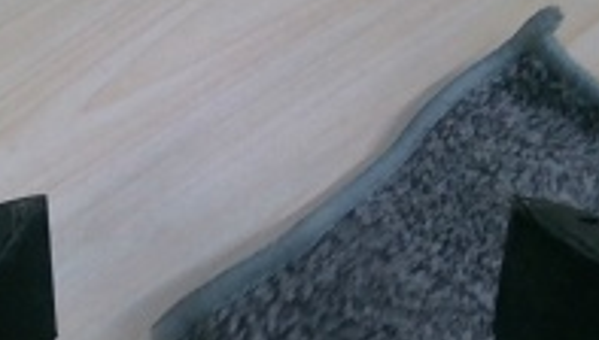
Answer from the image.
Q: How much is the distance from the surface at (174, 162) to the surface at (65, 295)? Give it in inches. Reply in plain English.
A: The real-world distance between the surface at (174, 162) and the surface at (65, 295) is approximately 1.7 inches.
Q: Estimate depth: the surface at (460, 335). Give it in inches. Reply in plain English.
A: From the lens, the surface at (460, 335) is about 6.0 inches away.
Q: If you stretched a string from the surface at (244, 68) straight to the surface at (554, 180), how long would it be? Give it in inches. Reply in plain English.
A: The actual distance between the surface at (244, 68) and the surface at (554, 180) is close to 3.4 inches.
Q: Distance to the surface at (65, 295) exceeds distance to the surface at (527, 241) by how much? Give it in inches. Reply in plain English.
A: The difference in camera distance, the surface at (65, 295) minus the surface at (527, 241), is 2.2 inches.
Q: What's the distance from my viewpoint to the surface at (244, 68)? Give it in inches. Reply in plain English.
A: The distance between the camera and the surface at (244, 68) comes out to 7.3 inches.
